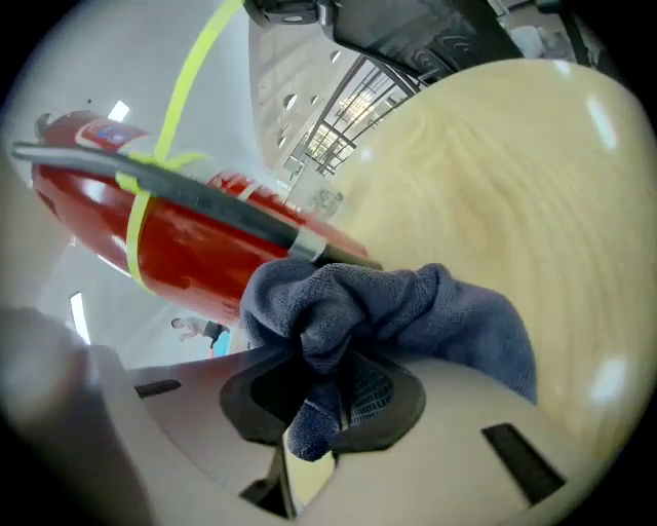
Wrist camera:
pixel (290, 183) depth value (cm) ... 484.7
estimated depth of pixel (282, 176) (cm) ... 474.4
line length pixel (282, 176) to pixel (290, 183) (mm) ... 350
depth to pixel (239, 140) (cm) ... 312.9
